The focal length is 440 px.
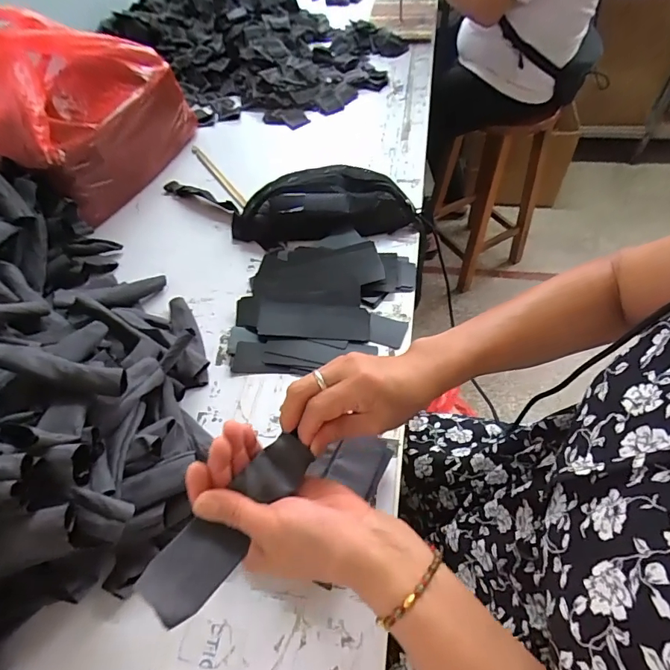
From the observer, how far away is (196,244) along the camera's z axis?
0.740 meters

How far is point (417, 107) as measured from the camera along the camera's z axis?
3.147 ft

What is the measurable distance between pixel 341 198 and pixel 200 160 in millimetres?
356

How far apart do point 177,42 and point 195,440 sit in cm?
102.5

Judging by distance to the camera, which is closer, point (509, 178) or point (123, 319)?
point (123, 319)

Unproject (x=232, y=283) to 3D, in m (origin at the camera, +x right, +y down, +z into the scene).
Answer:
(-0.160, -0.080, 0.682)

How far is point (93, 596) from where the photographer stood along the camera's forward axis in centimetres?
43.3

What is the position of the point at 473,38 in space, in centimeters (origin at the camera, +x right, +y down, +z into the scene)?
(32.4, -69.3, 101.9)

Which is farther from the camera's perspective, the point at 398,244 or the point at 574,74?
the point at 574,74

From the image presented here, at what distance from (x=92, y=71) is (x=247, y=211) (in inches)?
13.87

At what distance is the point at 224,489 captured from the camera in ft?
1.034

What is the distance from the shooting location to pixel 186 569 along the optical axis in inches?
11.36

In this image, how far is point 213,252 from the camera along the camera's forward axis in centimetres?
71.7

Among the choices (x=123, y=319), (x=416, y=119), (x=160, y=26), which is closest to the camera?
(x=123, y=319)

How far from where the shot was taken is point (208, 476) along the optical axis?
1.025 feet

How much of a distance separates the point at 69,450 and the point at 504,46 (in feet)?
3.952

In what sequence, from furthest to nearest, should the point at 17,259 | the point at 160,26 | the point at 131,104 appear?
the point at 160,26 > the point at 131,104 > the point at 17,259

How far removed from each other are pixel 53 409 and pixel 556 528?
1.429ft

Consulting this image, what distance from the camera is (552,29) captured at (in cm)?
96.0

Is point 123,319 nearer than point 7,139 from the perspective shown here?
Yes

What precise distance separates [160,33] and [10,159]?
61.3 centimetres

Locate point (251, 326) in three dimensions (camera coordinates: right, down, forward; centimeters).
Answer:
(-11.8, -1.2, 61.1)

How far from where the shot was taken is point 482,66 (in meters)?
1.076
